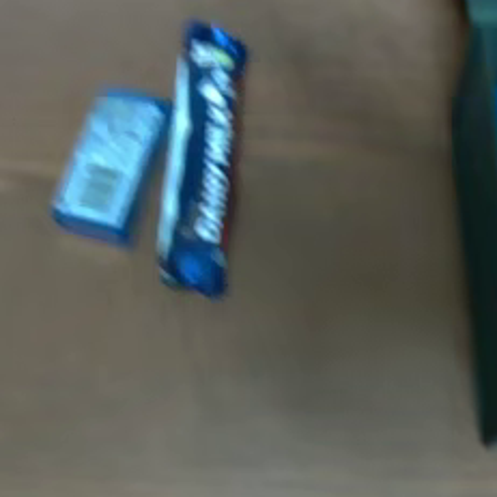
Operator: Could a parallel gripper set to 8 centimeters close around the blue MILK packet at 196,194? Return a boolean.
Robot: True
